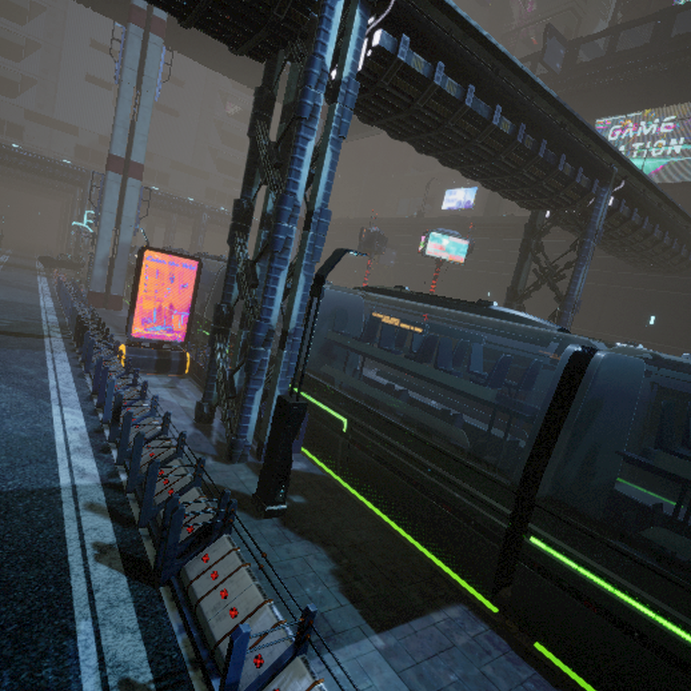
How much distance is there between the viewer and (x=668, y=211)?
2208cm

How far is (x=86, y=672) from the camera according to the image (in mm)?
4650

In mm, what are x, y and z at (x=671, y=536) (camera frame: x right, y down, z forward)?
(4365, 2581, 6048)

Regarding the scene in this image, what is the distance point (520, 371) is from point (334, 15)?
11743 mm

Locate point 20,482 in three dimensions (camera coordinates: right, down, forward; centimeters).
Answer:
(-618, 260, 770)

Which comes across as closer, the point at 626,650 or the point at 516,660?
the point at 626,650

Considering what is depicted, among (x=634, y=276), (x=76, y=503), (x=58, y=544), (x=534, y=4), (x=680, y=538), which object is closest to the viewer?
(x=680, y=538)

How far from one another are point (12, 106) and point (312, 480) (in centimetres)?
9503

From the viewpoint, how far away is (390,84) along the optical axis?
1136cm

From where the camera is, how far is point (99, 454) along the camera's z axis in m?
9.45

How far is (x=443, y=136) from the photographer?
13681mm

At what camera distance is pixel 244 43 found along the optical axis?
10.3m

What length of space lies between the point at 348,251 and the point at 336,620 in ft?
20.8

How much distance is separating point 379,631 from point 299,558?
1863 millimetres

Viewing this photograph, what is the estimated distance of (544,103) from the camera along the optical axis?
46.6 ft

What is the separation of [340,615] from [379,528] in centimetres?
291

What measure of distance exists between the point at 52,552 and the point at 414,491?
6.67 m

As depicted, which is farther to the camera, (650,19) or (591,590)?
(650,19)

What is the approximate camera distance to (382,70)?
1083 cm

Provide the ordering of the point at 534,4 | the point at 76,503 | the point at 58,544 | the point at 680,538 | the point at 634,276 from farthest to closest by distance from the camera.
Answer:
the point at 534,4 → the point at 634,276 → the point at 76,503 → the point at 58,544 → the point at 680,538

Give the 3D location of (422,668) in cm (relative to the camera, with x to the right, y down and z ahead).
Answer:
(104, 449, 599)

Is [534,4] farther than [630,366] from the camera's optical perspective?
Yes

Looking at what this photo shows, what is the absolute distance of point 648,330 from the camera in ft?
91.4
